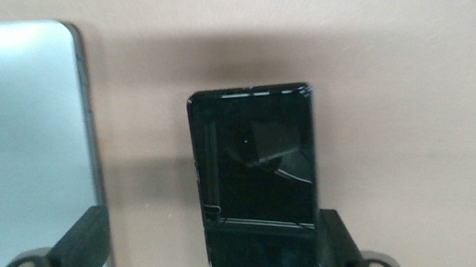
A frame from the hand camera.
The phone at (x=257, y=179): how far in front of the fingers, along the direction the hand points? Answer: 0.04 m.
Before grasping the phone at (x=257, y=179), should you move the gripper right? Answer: Yes
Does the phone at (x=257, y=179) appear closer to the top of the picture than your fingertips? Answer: Yes.
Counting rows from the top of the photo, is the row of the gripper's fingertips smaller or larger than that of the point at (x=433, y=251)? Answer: Smaller.
